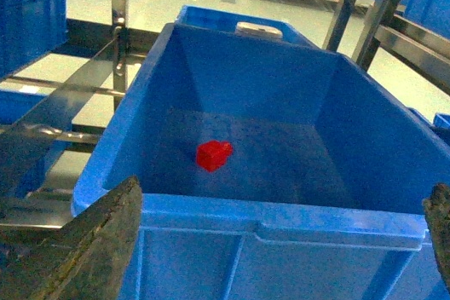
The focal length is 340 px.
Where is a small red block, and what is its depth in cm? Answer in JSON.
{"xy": [215, 154], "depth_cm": 52.2}
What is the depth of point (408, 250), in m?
0.238
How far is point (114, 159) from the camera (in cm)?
24.3
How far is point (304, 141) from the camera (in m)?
0.682
